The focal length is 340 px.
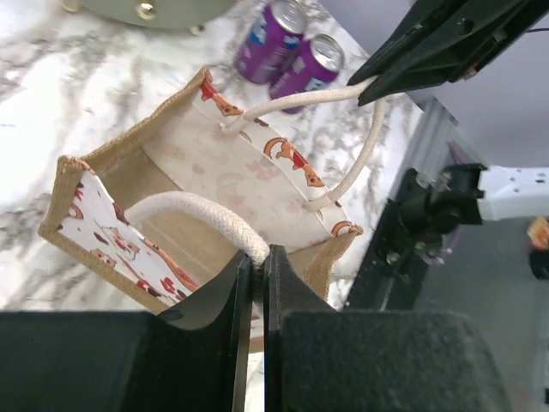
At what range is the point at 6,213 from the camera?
0.33 m

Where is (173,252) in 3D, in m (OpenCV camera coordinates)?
(-0.115, 0.047, 0.372)

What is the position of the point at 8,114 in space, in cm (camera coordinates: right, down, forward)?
(-28.0, -10.0, 34.6)

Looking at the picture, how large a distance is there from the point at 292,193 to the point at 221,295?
0.25m

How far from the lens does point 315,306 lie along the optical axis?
0.263 feet

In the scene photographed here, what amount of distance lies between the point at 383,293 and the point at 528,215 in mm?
224

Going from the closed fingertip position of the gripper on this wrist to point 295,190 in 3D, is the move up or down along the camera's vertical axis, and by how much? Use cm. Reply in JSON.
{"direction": "up", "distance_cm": 3.8}

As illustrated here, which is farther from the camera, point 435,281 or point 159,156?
point 435,281

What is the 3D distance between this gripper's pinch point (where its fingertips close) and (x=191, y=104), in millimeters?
182

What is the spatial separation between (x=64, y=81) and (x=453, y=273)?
667 millimetres

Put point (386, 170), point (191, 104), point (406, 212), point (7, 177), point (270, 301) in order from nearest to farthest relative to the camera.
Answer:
1. point (270, 301)
2. point (191, 104)
3. point (7, 177)
4. point (406, 212)
5. point (386, 170)

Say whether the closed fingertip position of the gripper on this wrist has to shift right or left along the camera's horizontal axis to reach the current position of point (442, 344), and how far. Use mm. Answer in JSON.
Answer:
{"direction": "right", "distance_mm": 23}

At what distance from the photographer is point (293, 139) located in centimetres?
51.8

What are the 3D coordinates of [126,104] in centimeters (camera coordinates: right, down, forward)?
(-18.4, -12.9, 40.7)

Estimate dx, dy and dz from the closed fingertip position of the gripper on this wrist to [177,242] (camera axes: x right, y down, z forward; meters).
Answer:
(-0.104, 0.017, 0.226)

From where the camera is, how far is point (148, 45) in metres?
0.44

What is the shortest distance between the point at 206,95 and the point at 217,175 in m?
0.09

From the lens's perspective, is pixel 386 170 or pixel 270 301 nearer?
pixel 270 301

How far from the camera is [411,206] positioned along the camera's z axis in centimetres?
55.3

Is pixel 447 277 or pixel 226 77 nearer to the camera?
pixel 226 77

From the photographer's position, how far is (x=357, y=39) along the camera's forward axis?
2.195ft

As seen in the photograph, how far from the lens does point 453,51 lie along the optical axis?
0.24 m

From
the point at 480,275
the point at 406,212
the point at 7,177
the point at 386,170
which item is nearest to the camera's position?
the point at 7,177

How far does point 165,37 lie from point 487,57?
39.3 centimetres

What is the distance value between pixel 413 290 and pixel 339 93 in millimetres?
423

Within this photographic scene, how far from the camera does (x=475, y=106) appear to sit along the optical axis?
68.7cm

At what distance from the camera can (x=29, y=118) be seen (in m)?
0.35
